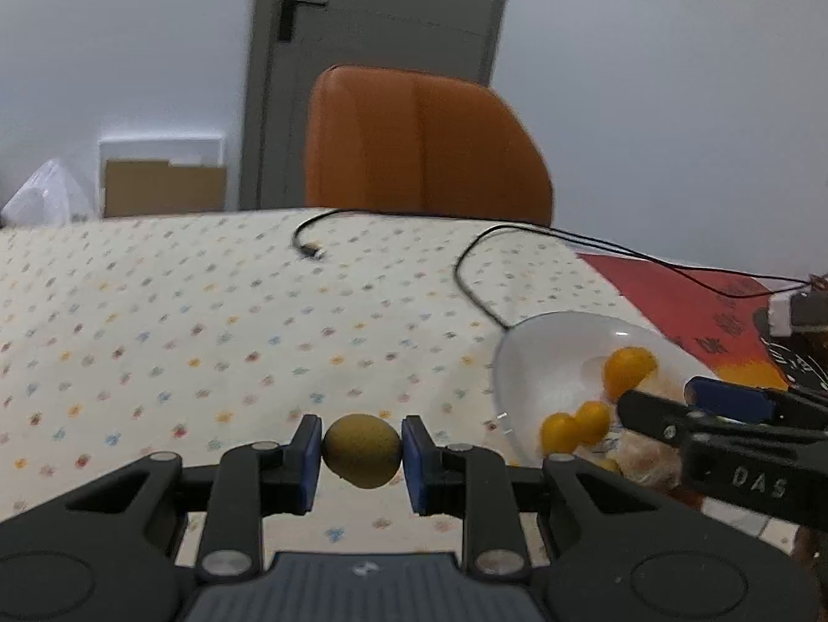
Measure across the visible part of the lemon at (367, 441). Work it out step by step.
Real size ≈ 2.1 cm
Endpoints: (346, 481), (380, 418)
Size in pixels = √((380 − 346)² + (481 − 418)²) = 72 px
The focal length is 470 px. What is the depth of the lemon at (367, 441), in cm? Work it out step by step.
Depth = focal length × real size ÷ size in pixels = 470 × 2.1 ÷ 72 = 13.7 cm
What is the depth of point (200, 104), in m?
1.43
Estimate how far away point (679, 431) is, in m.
0.15
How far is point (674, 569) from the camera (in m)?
0.05
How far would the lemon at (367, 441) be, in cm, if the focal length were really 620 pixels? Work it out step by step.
Depth = focal length × real size ÷ size in pixels = 620 × 2.1 ÷ 72 = 18.1 cm
